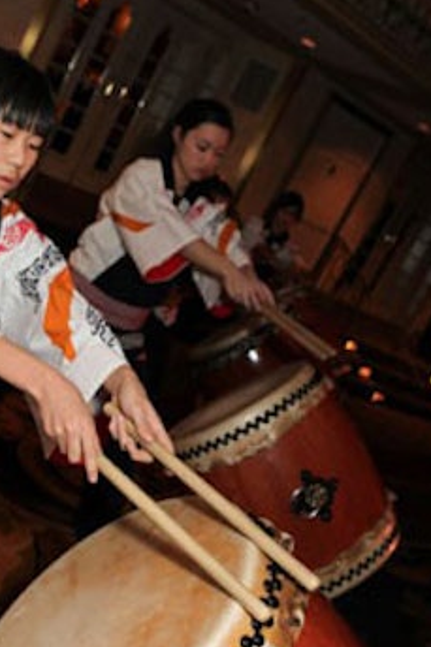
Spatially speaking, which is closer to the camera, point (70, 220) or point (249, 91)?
point (70, 220)

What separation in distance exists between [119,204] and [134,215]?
0.08 meters

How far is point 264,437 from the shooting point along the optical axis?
1992mm

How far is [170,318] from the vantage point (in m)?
3.25

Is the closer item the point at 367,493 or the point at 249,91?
the point at 367,493

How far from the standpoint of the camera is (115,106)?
10.5 meters

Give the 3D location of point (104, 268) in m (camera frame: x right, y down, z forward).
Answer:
(-0.37, -0.18, 2.69)

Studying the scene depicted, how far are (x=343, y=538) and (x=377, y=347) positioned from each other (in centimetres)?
1003

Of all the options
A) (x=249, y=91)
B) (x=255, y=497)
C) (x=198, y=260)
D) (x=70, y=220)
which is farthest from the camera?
(x=249, y=91)

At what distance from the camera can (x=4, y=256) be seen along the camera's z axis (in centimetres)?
158

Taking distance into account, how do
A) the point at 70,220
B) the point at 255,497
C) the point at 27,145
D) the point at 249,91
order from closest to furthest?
1. the point at 27,145
2. the point at 255,497
3. the point at 70,220
4. the point at 249,91

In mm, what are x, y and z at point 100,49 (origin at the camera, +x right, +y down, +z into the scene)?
(-1443, -3413, 10198)

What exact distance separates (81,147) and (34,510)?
8.05 m

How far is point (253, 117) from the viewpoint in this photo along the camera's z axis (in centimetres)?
1096

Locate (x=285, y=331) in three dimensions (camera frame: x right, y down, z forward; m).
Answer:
(0.23, 0.03, 2.67)

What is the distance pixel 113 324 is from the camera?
2682 mm

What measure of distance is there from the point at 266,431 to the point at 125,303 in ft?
2.87

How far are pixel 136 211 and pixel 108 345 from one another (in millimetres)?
1009

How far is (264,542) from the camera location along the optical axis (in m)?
1.17

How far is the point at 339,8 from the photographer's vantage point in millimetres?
7011

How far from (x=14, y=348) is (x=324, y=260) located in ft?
37.9

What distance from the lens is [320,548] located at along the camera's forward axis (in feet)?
6.94

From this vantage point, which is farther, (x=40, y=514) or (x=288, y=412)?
(x=40, y=514)
